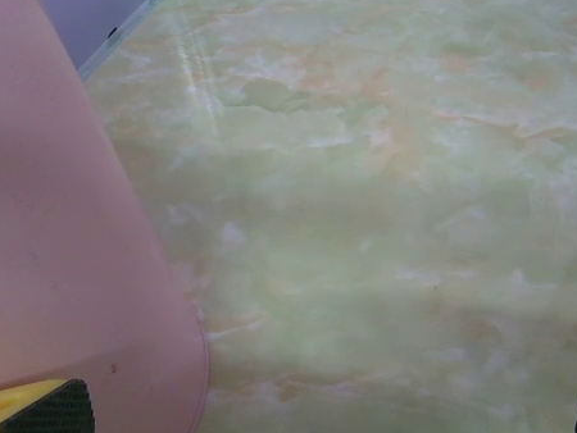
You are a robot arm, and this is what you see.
how far apart the pink cup seen at [33, 233] and point [285, 351]
I need it in cm. A rough figure will do. ~11 cm
distance from camera to point [291, 291]? I need it in cm. A rough figure will do. I'd estimate 19 cm.
Determine whether point [94, 377] or the pink cup seen at [33, 233] is closer to the camera. It's the pink cup seen at [33, 233].
please estimate depth for point [285, 351]
I need it in cm. A rough figure will do. It's 18 cm away.
Estimate the camera's range to point [413, 265]. I need it in cm. A rough figure will do. Estimated at 19 cm.
